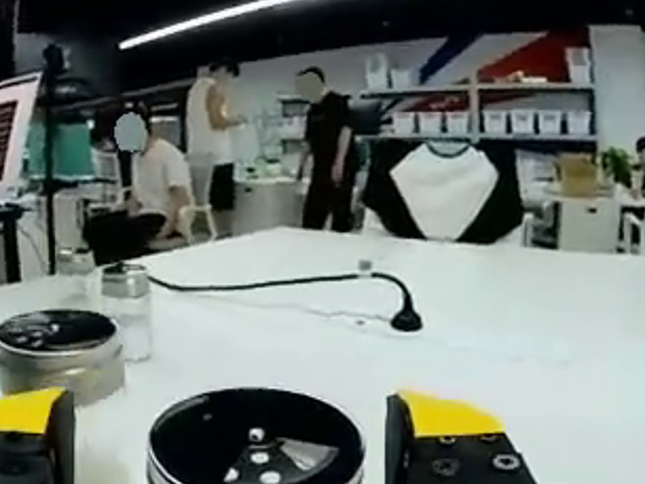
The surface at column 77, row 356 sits 13.4 cm from the camera.
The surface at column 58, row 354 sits 13.1 cm from the camera.
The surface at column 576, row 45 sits 392.1 cm from the camera.
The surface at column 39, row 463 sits 5.8 cm from the camera.
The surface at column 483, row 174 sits 121.8 cm from the camera.
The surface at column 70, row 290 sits 42.4 cm from the camera.
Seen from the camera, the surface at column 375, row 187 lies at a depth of 128.5 cm.
